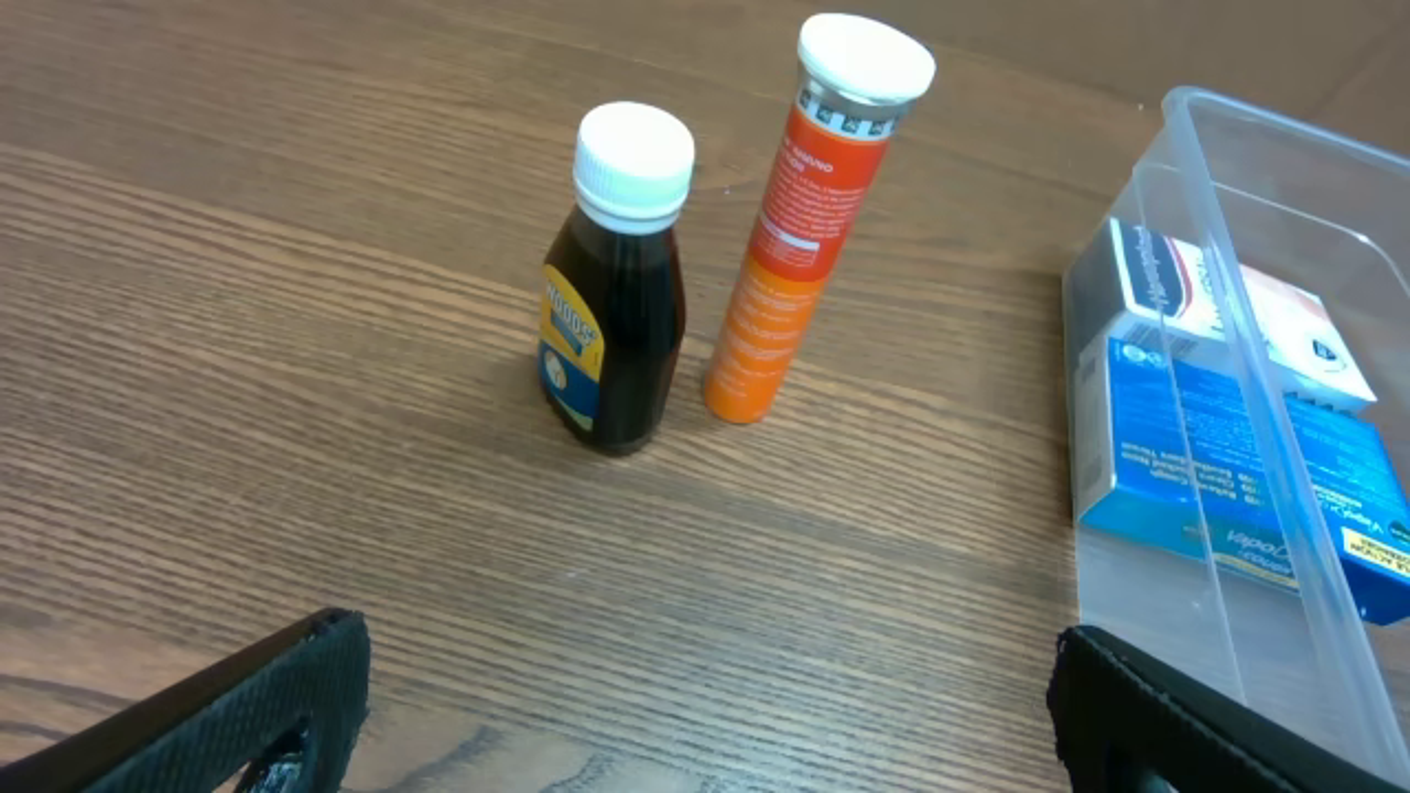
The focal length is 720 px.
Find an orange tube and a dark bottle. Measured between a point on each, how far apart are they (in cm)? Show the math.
Orange tube: at (805, 221), depth ≈ 19.9 cm
Dark bottle: at (613, 287), depth ≈ 19.7 cm
Gap across the image ≈ 5.6 cm
Depth gap = 19.9 - 19.7 = 0.2 cm
Total distance = √(gap across the image² + depth gap²) = √(5.6² + 0.2²) = 5.6 cm
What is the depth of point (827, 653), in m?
0.22
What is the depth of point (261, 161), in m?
0.31
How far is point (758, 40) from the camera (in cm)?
47.8
